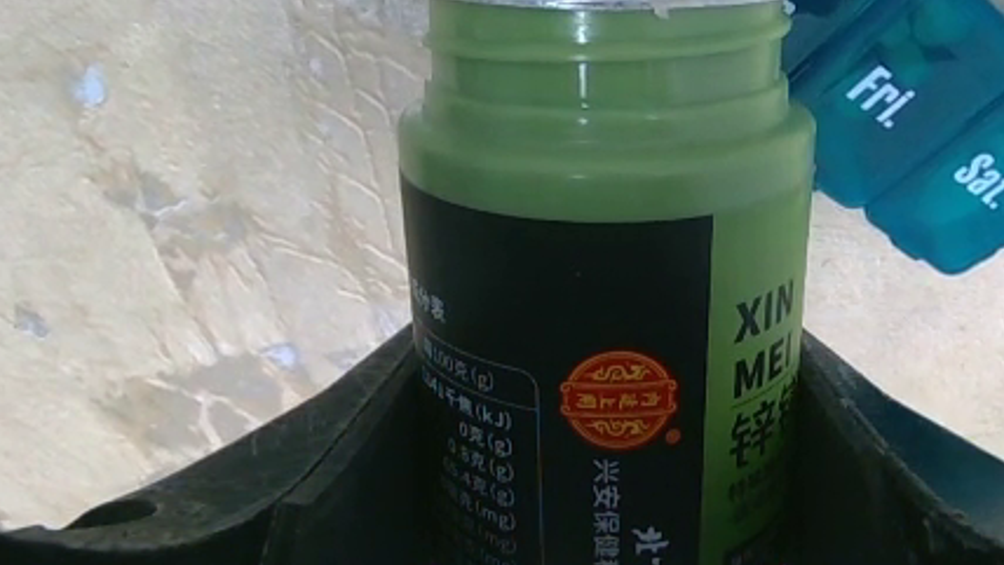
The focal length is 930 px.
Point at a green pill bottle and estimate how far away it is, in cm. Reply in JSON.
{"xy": [608, 146], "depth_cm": 9.0}
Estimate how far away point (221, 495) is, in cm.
7.7
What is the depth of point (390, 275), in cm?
19.7
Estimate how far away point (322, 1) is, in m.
0.154
